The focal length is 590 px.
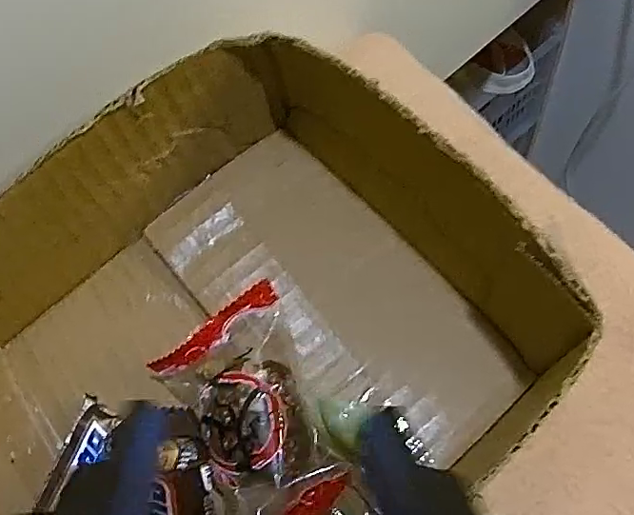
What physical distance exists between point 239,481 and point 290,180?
0.13 m

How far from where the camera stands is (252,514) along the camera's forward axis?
0.17 metres

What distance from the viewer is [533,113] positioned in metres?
0.74

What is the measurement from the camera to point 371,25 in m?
0.32

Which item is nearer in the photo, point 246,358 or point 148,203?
point 246,358

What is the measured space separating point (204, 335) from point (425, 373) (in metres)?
0.08

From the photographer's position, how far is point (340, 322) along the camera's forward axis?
0.22 m

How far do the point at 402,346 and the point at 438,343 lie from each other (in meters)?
0.01

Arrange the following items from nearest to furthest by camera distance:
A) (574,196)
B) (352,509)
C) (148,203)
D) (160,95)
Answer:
1. (352,509)
2. (160,95)
3. (148,203)
4. (574,196)

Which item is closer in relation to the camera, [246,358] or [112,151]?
[246,358]

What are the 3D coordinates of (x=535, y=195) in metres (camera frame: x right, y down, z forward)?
(0.093, -0.026, 0.237)

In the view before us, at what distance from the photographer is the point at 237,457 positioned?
170 millimetres

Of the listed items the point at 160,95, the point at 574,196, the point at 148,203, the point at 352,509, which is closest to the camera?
the point at 352,509

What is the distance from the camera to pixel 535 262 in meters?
0.16

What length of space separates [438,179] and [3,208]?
0.504 feet

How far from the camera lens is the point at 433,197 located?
0.647 ft

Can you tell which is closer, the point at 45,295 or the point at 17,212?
the point at 17,212

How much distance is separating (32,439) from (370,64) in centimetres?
23.4

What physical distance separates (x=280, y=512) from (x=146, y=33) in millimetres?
183

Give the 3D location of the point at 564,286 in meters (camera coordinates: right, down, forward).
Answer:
(0.070, 0.008, 0.155)

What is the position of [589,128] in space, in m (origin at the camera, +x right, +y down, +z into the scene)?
(0.363, -0.171, 0.704)

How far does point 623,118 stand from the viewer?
0.64 meters

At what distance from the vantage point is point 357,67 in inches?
11.19
